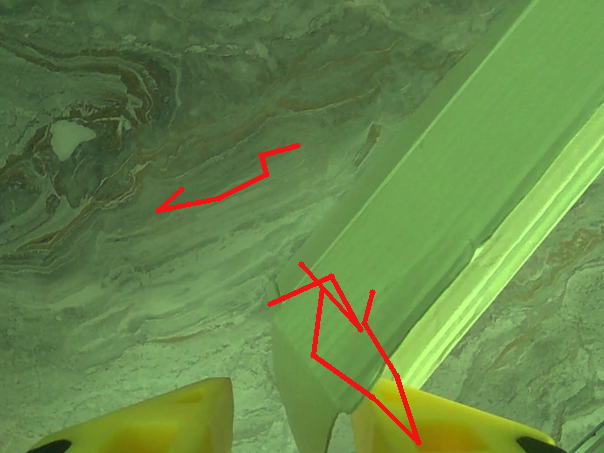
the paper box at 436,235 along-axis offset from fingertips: 9 mm
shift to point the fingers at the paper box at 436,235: Right by 30 mm; up by 37 mm
